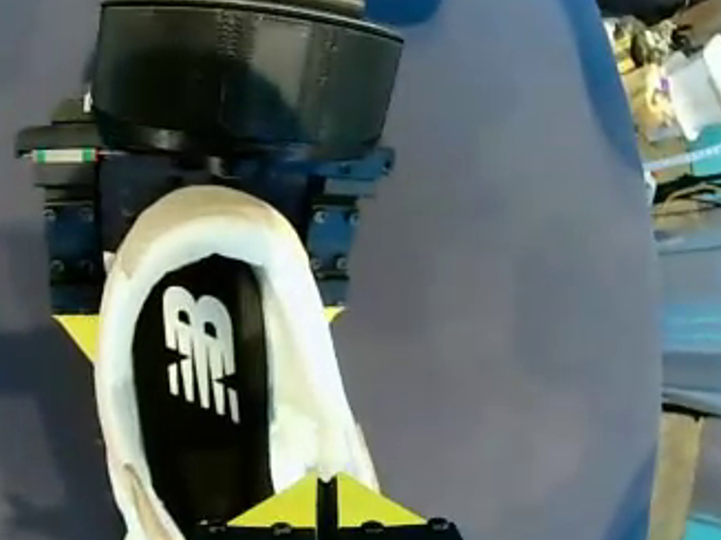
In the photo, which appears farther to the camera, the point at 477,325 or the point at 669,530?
the point at 669,530

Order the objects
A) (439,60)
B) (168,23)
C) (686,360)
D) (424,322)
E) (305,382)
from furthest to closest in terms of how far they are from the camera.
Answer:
1. (686,360)
2. (439,60)
3. (424,322)
4. (305,382)
5. (168,23)

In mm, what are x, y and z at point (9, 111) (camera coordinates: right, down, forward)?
(-185, -89, 187)

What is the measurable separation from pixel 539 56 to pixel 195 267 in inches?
12.75

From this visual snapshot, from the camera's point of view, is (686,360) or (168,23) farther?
(686,360)

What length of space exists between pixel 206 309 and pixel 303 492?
0.107 m

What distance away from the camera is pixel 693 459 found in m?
1.712

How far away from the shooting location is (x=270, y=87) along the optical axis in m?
0.078

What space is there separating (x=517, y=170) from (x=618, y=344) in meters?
0.173

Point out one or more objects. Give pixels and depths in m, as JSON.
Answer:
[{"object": "dark insole", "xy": [206, 397], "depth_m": 0.184}]

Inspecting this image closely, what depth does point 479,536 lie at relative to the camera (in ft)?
0.915

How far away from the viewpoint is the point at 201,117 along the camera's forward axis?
7.7 centimetres

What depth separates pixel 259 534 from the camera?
0.262ft

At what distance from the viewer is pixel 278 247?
133mm

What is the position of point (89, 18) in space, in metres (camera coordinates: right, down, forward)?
(-0.152, -0.148, 0.207)

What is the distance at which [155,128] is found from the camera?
0.077 metres

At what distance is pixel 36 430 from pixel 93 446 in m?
0.032

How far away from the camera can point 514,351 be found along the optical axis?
0.300m
